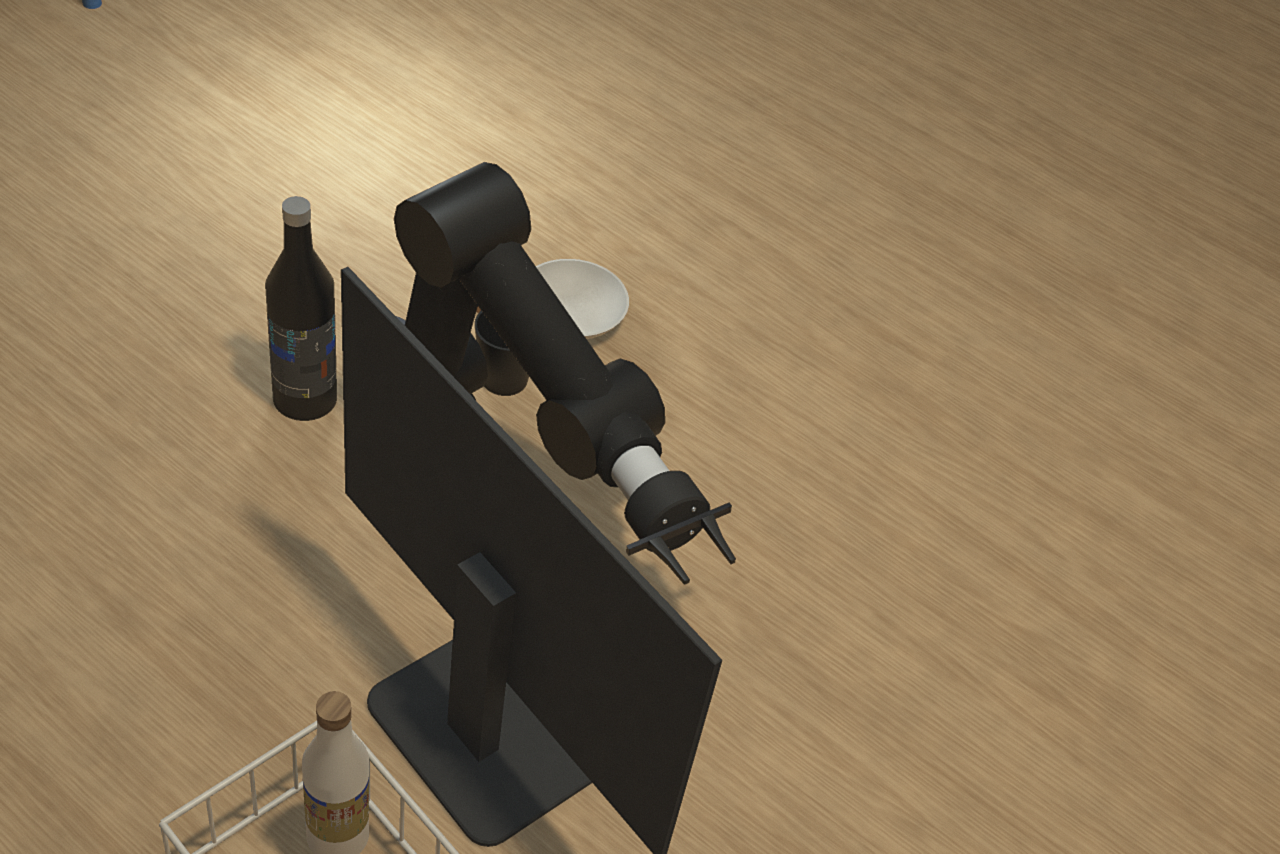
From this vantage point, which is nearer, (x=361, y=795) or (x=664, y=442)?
(x=361, y=795)

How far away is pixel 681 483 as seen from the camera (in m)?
1.63

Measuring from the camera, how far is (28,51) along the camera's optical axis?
2304mm

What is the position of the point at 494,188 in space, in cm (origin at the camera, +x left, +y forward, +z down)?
(14.6, 161.2, -24.0)

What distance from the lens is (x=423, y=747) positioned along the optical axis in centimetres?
161.8

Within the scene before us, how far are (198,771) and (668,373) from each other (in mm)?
768

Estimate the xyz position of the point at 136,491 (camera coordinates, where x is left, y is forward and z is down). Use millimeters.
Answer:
(566, 1801, 73)

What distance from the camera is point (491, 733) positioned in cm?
159.0

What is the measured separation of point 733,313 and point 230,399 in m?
0.66

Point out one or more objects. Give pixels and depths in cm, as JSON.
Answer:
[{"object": "bottle", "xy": [301, 321], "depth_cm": 178.0}]

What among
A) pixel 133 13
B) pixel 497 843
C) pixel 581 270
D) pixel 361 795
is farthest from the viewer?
pixel 133 13

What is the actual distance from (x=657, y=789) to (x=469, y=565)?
260mm

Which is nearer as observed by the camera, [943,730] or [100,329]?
[943,730]

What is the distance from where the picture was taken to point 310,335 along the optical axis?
1800 millimetres

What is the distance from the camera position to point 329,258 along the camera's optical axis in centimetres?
209.3

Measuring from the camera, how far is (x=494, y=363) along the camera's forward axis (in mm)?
1917

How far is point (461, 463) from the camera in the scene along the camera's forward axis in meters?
1.41

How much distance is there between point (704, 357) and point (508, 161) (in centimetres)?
44.9
